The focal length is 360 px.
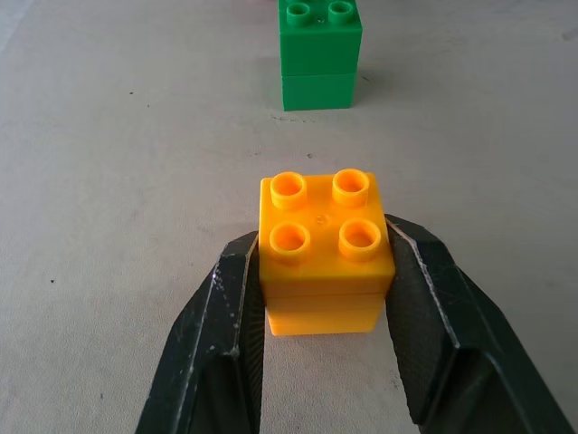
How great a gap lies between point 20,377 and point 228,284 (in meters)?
0.092

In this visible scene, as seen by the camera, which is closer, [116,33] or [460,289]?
[460,289]

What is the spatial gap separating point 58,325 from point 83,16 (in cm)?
19.3

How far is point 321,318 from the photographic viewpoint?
0.097 metres

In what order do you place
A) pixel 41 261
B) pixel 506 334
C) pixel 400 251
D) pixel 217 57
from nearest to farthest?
pixel 506 334 < pixel 400 251 < pixel 41 261 < pixel 217 57

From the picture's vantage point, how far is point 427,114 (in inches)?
6.41

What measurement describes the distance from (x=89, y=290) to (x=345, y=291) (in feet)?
0.310

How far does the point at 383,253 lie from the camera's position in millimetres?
86

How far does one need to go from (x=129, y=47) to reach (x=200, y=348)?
19.6cm

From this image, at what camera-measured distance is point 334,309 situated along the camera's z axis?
3.59 inches

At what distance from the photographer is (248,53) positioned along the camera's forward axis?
192 millimetres

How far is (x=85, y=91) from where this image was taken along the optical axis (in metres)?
0.181

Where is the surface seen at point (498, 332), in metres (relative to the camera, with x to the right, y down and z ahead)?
(0.036, 0.020, 0.060)

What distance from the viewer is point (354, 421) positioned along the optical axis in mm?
100

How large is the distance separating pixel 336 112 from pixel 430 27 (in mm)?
84

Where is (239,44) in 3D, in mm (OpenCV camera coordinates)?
(-27, -95, 196)

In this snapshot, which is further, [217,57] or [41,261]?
[217,57]

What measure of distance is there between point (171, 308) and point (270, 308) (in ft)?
0.151

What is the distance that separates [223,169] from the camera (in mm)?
152

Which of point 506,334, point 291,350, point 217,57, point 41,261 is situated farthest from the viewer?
point 217,57

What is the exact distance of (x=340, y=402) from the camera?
0.102 metres

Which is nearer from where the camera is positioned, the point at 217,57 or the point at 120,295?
the point at 120,295

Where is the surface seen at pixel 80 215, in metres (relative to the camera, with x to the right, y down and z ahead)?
(-0.083, -0.001, 0.142)
